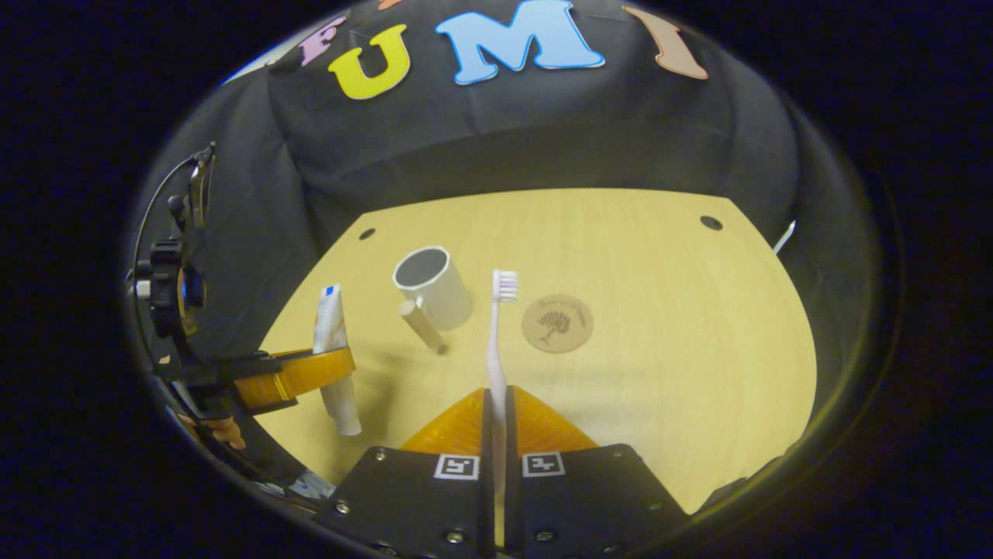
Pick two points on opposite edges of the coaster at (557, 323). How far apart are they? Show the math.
Physical size ≈ 9.9 cm
Edge pixels: (522, 324), (593, 324)
Apparent size = 593 - 522 = 71 px
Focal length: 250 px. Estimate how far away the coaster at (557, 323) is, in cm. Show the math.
Depth = focal length · physical size / apparent size = 250 · 9.9 / 71 = 34.9 cm
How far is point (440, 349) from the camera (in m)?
0.337
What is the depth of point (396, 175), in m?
0.675
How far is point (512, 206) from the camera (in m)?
0.590
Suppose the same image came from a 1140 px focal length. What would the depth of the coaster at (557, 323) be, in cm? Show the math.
Depth = focal length · physical size / apparent size = 1140 · 9.9 / 71 = 159.0 cm
